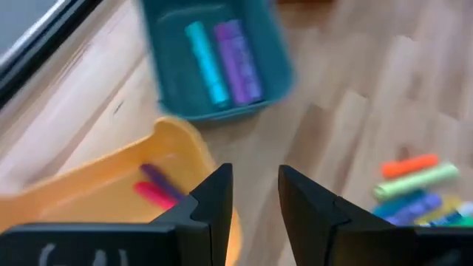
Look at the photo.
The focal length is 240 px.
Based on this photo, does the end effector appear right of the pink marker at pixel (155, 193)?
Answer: Yes.
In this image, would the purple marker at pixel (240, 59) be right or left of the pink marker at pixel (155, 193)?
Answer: right
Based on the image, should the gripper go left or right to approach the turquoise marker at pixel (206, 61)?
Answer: left
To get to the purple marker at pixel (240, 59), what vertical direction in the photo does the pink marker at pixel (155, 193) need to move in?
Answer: up
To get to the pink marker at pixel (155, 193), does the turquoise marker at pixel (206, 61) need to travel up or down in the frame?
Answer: down
